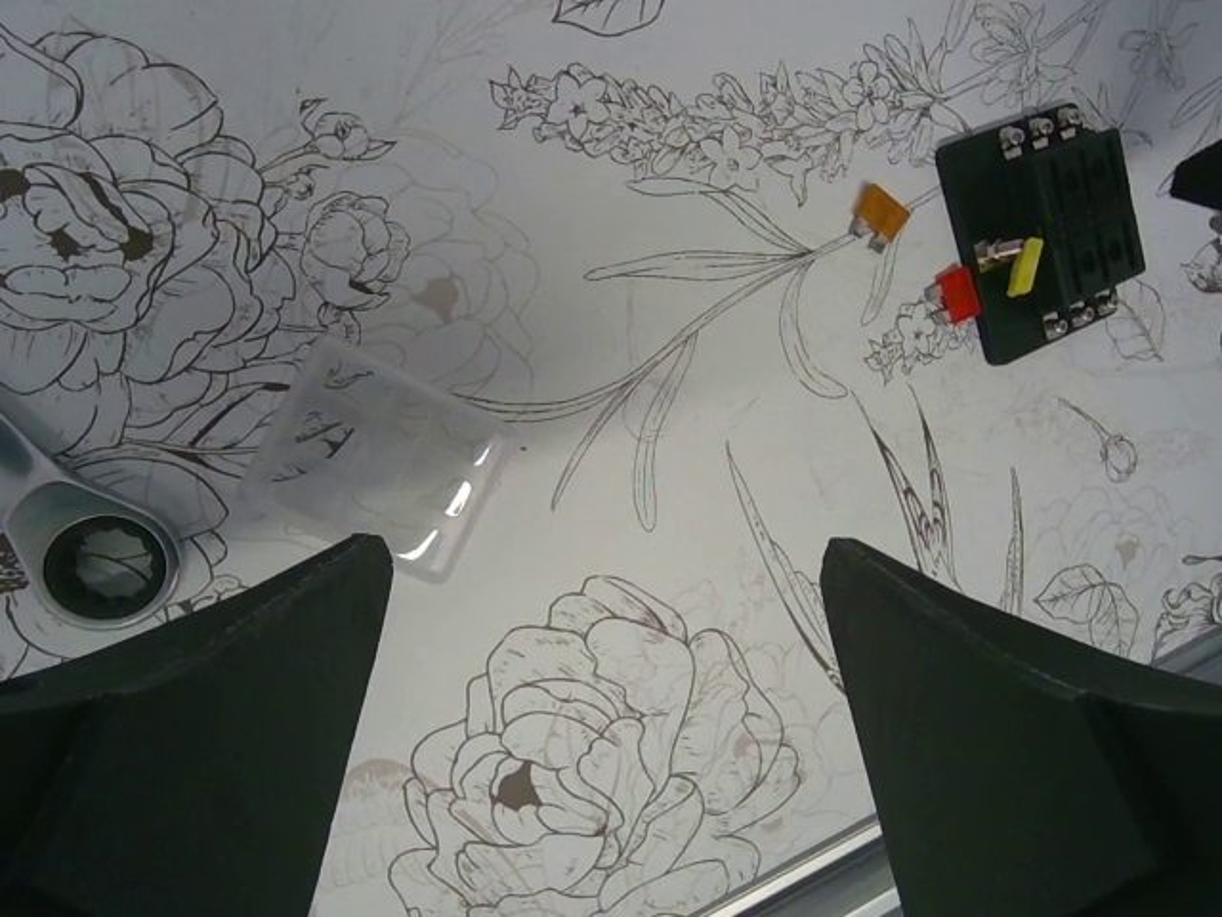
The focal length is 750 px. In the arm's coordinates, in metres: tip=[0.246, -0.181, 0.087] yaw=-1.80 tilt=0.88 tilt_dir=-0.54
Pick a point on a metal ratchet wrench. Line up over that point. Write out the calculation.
Metal ratchet wrench: at (58, 516)
Spot straight below the gripper: (498, 505)
Error right in the image ≈ -0.111 m
Error up in the image ≈ 0.003 m
Image right, in the arm's axes = (cos(yaw), sin(yaw)) = (cos(-1.80), sin(-1.80)) = (-0.227, -0.974)
Image up, in the arm's axes = (-sin(yaw), cos(yaw)) = (0.974, -0.227)
Move = error right × image right + error up × image up = -0.111 × (-0.227, -0.974) + 0.003 × (0.974, -0.227) = (0.028, 0.107) m
Target = tip + move = (0.246, -0.181) + (0.028, 0.107) = (0.274, -0.074) m
Length of the move = √(0.028² + 0.107²) = 0.111 m
Lined up already (within 0.02 m)? 0.111 ≥ 0.02, so no
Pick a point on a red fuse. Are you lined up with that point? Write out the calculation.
Red fuse: at (951, 291)
Spot straight below the gripper: (498, 505)
Error right in the image ≈ 0.171 m
Error up in the image ≈ 0.073 m
Image right, in the arm's axes = (cos(yaw), sin(yaw)) = (cos(-1.80), sin(-1.80)) = (-0.227, -0.974)
Image up, in the arm's axes = (-sin(yaw), cos(yaw)) = (0.974, -0.227)
Move = error right × image right + error up × image up = 0.171 × (-0.227, -0.974) + 0.073 × (0.974, -0.227) = (0.032, -0.183) m
Target = tip + move = (0.246, -0.181) + (0.032, -0.183) = (0.278, -0.364) m
Length of the move = √(0.032² + (-0.183)²) = 0.186 m
Lined up (within 0.02 m)? 0.186 ≥ 0.02, so no
